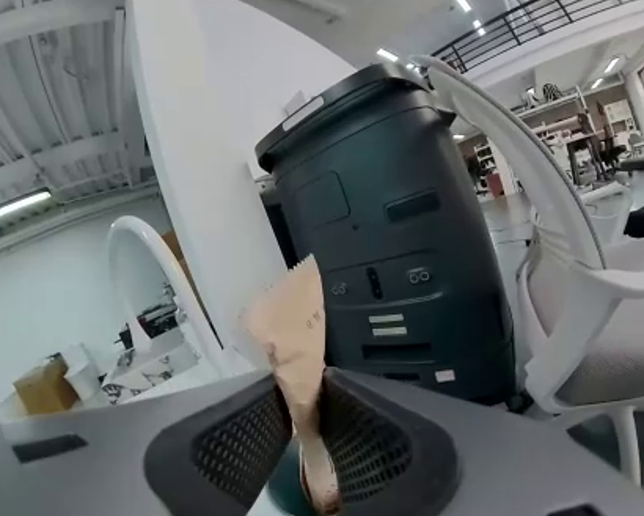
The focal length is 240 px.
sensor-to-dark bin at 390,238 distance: 55.6 centimetres
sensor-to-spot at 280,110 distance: 179.2 centimetres
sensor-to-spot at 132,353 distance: 93.8 centimetres
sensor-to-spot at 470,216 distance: 49.7 centimetres
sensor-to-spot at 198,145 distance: 57.9 centimetres
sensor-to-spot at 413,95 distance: 46.7 centimetres
